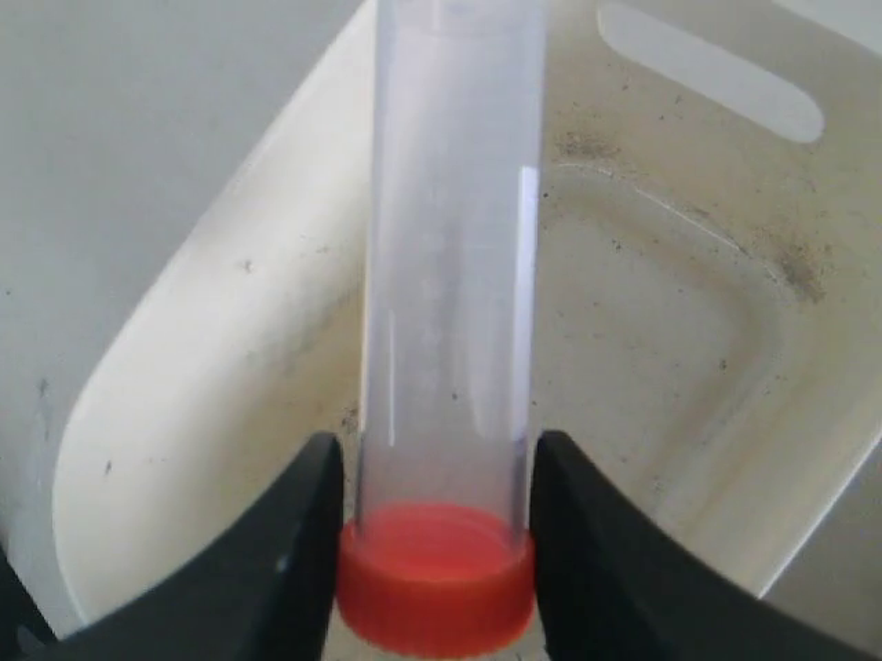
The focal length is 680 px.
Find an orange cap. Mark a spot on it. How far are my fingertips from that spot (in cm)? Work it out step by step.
Where the fingertips would meet: at (435, 482), depth ≈ 12.0 cm
Orange cap: at (438, 580), depth ≈ 9.8 cm
Forward = object depth - fingertip depth = 9.8 - 12.0 = -2.2 cm
Right of the fingertips ≈ 0.1 cm
Down from the fingertips ≈ 0.8 cm
Distance = sqrt(forward^2 + right^2 + down^2) = sqrt((-2.2)^2 + 0.1^2 + 0.8^2) = 2.3 cm
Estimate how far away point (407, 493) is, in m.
0.106
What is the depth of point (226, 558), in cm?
7.7
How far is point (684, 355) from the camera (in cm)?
28.8
